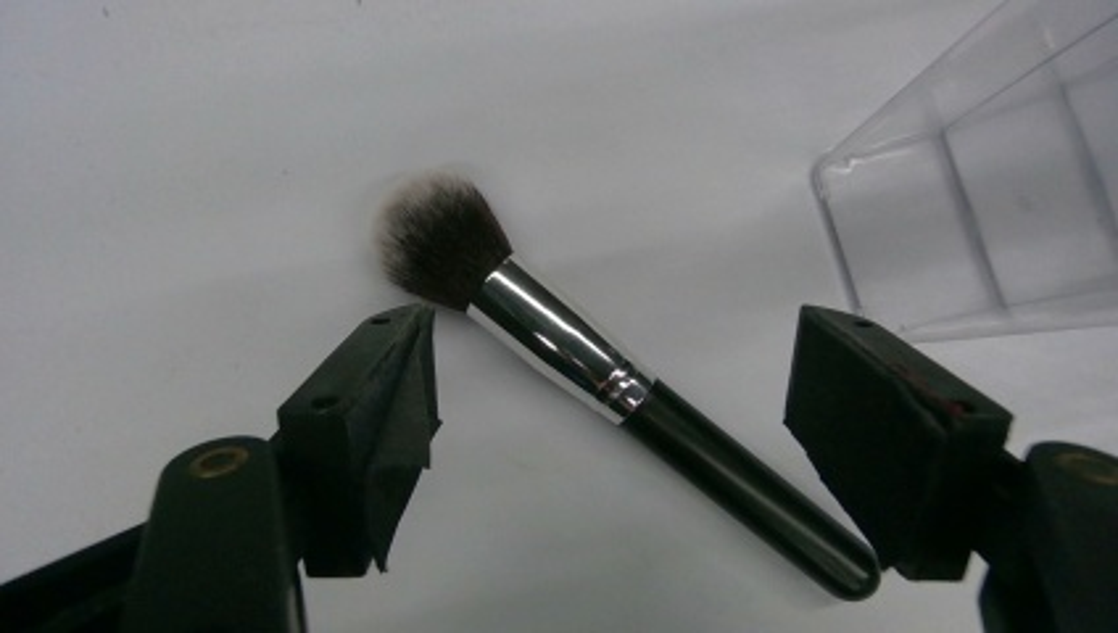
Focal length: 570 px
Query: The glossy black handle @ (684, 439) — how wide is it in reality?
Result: 1.5 cm
